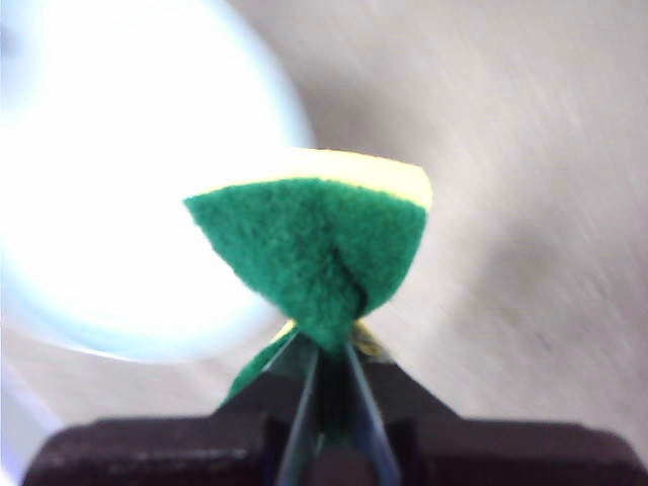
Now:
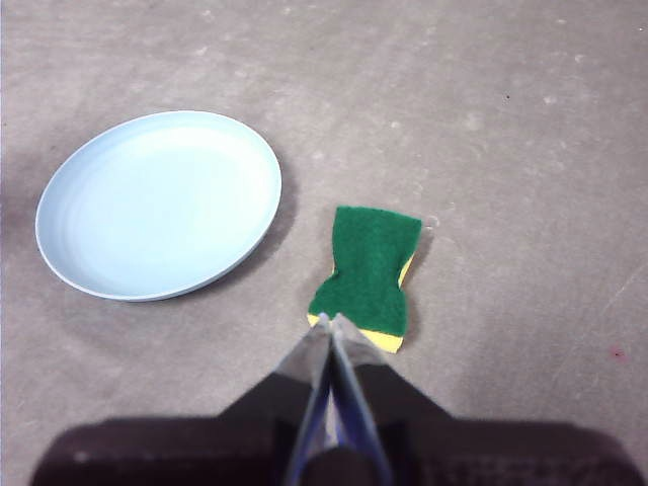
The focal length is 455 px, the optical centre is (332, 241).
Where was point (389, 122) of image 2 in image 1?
[564, 97]
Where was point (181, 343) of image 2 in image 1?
hidden
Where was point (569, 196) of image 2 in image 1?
out of view
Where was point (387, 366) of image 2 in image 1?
on the gripper
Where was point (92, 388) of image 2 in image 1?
[187, 405]
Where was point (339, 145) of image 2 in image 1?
[487, 128]
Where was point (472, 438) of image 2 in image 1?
on the gripper
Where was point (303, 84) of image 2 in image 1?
[450, 18]
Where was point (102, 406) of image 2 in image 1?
hidden
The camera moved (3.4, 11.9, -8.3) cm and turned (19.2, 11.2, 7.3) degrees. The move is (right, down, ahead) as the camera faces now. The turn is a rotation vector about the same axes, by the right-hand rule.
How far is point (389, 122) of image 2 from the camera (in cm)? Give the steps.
Same point in image 1: (564, 97)
Lens distortion: small
With the camera's turn undone = (564, 97) rotated by (-19.2, -11.2, -7.3) degrees = (444, 239)
Disparity in y = 239 − 122 = 117 px
Pixels from centre = 239 − 241 = -2 px
Depth = (focal length × move down − pixels from centre × move ahead) ÷ disparity = (455 × 11.9 − (-2) × (-8.3)) ÷ 117 = (5414.5 − 16.6) ÷ 117 = 5397.9 ÷ 117 = 46.1 cm
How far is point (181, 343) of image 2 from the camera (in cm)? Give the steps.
Same point in image 1: hidden, so can't triangulate
Estimated depth ≈ 33.5 cm
